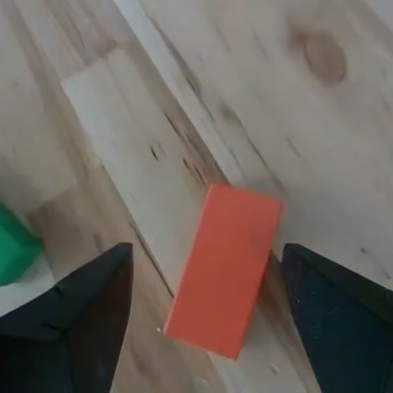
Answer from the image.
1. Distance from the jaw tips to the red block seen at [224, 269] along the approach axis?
19 millimetres.
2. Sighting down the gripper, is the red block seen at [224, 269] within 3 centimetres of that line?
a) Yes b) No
a
